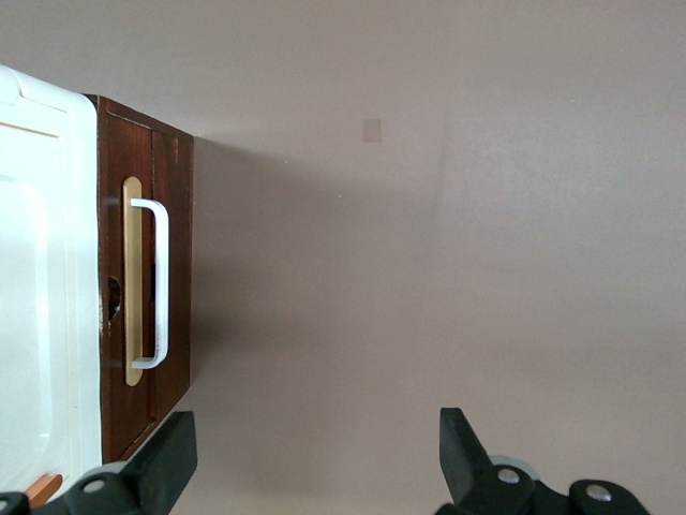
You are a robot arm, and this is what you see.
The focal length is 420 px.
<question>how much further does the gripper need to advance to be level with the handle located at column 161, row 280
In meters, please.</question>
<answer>The handle located at column 161, row 280: 0.291 meters.</answer>
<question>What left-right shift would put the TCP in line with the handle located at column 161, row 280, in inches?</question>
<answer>Approximately 7.4 inches to the left.</answer>
